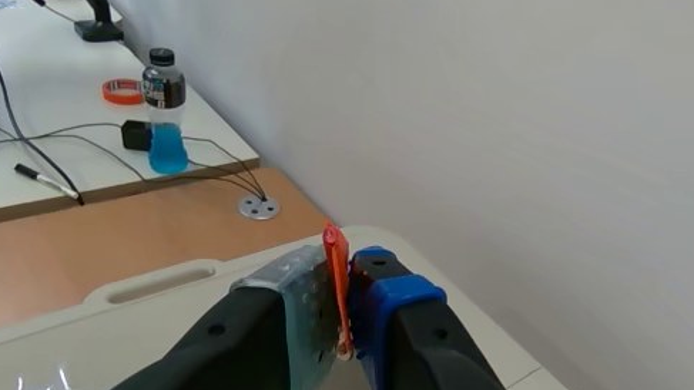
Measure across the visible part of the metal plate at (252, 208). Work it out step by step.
Actual span ≈ 7.3 cm
Opposite edges: (238, 206), (279, 209)
Span in pixels = √((279 − 238)² + (209 − 206)²) = 41 px
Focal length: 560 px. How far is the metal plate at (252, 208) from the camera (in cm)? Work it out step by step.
Depth = focal length × actual span / span in pixels = 560 × 7.3 / 41 = 99.7 cm
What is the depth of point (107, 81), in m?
1.222
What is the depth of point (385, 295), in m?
0.103
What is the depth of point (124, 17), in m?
1.554
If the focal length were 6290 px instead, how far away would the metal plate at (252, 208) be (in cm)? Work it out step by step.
Depth = focal length × actual span / span in pixels = 6290 × 7.3 / 41 = 1119.9 cm
